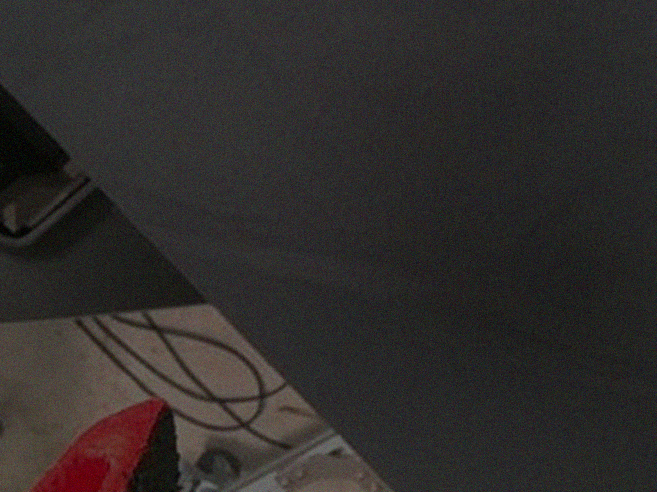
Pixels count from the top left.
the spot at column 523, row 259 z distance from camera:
0.236 meters
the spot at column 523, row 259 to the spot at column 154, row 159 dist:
0.103 meters
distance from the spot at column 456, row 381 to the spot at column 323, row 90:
0.094 meters
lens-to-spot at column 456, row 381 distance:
0.257 meters
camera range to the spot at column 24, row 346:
1.479 meters
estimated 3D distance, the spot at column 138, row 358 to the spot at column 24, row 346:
0.198 meters
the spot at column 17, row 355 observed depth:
1.490 meters
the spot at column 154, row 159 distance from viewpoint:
0.240 meters
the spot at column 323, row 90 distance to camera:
0.223 meters
